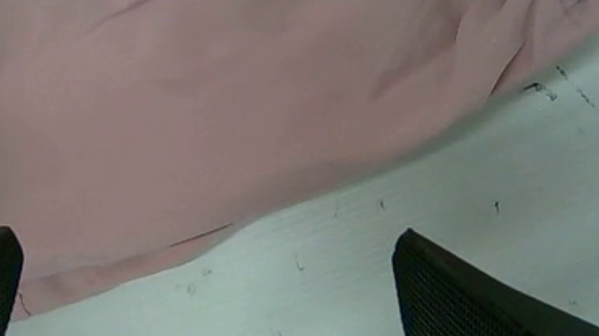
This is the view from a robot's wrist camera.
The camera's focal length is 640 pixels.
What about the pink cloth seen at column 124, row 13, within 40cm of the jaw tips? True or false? True
